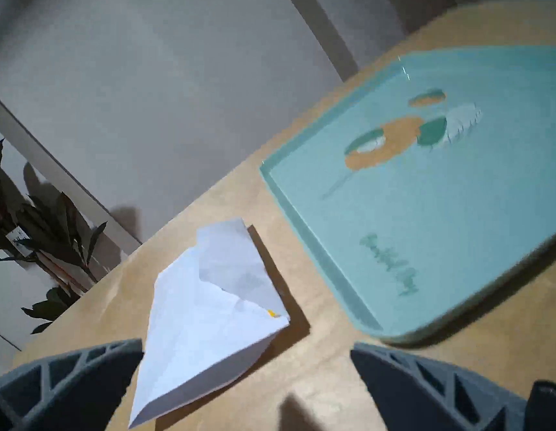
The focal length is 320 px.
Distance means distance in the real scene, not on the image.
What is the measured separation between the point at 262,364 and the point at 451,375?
0.119 m

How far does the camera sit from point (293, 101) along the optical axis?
1.405 m

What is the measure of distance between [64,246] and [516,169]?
1.517m

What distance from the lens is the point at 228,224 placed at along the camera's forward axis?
0.972 feet

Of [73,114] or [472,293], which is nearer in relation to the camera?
[472,293]

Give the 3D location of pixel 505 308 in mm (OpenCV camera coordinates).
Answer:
(92, 35, 118)

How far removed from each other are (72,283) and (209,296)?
1.431 metres

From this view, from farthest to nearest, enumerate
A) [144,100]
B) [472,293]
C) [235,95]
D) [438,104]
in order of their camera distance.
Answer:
1. [144,100]
2. [235,95]
3. [438,104]
4. [472,293]

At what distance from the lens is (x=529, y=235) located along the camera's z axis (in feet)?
0.437

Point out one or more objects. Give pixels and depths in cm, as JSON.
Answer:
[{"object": "white envelope", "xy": [204, 330], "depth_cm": 18.2}, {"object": "empty mint-green tray", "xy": [508, 214], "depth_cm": 14.9}]

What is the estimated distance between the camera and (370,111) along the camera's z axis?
1.179ft

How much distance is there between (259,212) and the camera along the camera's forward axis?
0.341 metres

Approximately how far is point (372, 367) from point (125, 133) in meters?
1.650

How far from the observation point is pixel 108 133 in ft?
4.802

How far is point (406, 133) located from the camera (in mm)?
270

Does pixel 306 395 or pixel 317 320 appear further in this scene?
pixel 317 320

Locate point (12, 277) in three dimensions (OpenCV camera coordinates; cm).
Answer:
(-153.9, 32.9, 154.6)

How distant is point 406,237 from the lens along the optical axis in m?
0.180
